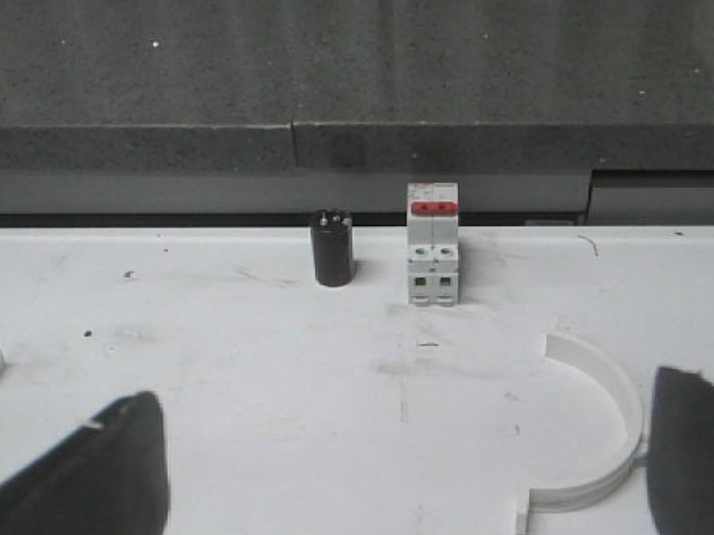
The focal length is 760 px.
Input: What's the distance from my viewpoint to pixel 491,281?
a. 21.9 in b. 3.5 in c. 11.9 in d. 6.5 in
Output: a
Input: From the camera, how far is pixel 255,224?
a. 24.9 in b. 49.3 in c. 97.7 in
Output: a
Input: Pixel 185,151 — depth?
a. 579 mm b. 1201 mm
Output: a
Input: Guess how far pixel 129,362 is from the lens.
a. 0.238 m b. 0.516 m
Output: b
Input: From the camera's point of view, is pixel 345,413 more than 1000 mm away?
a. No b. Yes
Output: a
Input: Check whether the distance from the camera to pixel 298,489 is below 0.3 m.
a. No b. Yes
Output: a
